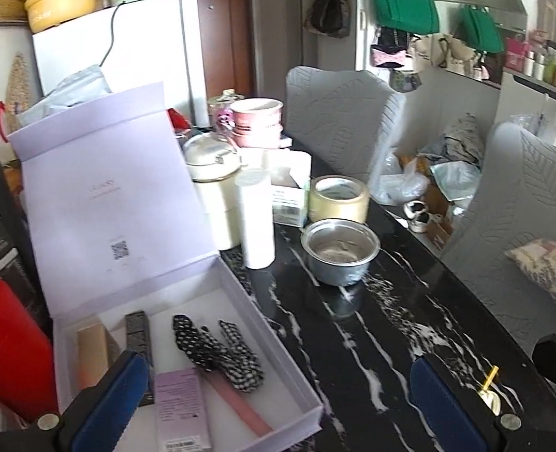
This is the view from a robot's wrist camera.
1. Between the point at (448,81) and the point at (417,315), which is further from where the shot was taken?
The point at (448,81)
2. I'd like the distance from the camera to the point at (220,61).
3.42 m
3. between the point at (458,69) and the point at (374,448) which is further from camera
The point at (458,69)
